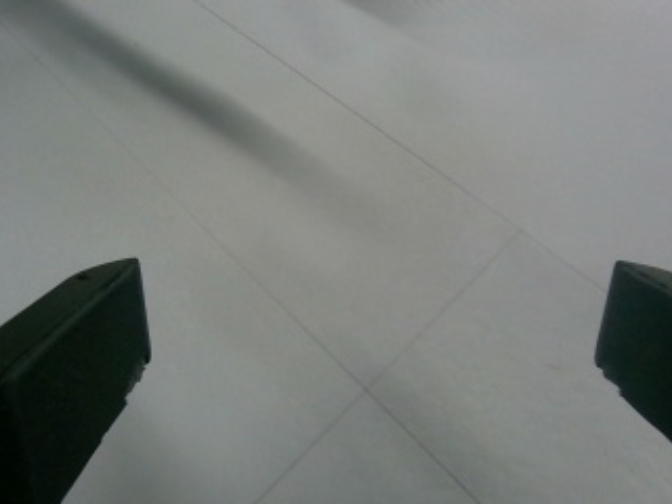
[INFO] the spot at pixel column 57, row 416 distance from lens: 6.3 centimetres
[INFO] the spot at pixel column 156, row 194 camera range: 20.1 centimetres
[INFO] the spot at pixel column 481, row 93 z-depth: 22.8 centimetres
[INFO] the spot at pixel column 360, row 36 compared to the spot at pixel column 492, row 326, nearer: the spot at pixel column 492, row 326
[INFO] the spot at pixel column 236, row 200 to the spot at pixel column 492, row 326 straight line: 11.7 centimetres
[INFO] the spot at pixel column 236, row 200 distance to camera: 19.9 centimetres
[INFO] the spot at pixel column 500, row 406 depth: 15.7 centimetres
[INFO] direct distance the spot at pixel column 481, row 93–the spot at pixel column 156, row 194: 16.4 centimetres
